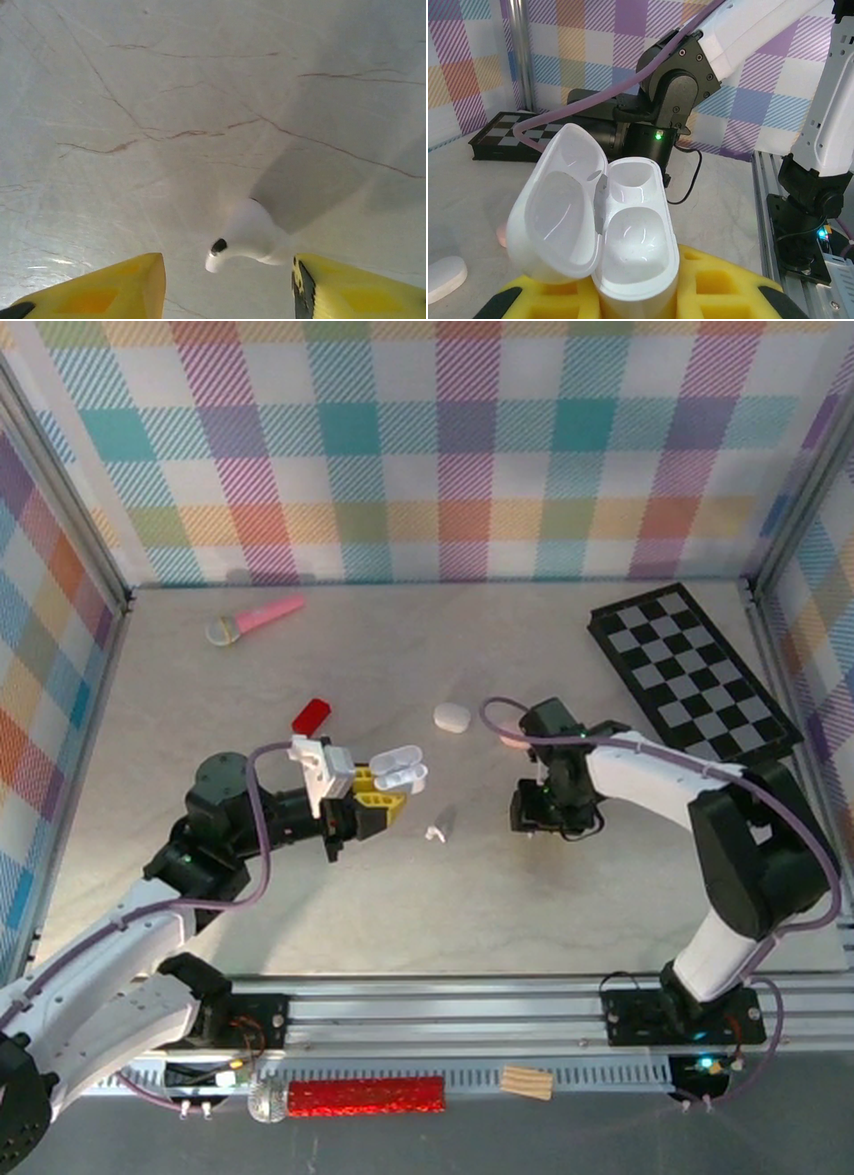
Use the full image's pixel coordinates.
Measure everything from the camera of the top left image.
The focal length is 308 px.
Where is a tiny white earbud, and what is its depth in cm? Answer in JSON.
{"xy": [246, 238], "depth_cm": 10.0}
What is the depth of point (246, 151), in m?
0.091
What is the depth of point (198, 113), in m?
0.089
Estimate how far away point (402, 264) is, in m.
0.094
